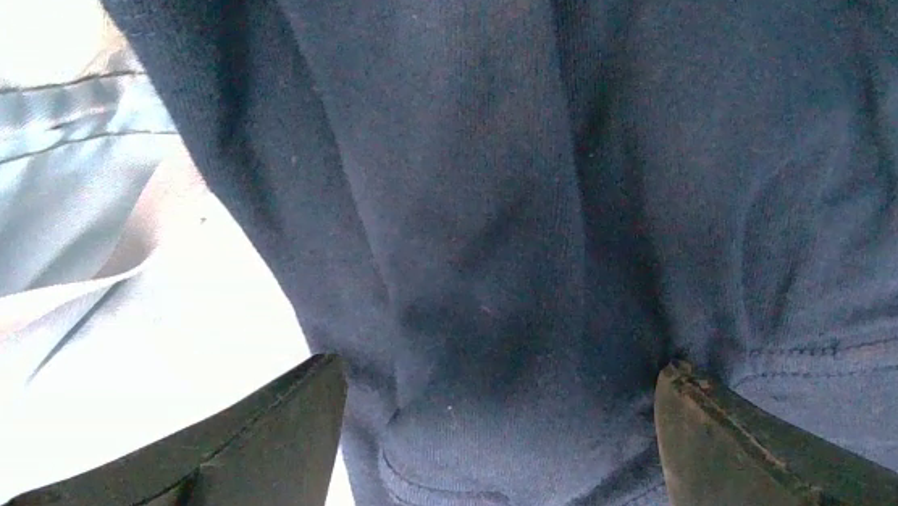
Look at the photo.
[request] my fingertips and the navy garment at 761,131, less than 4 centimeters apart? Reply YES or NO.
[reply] NO.
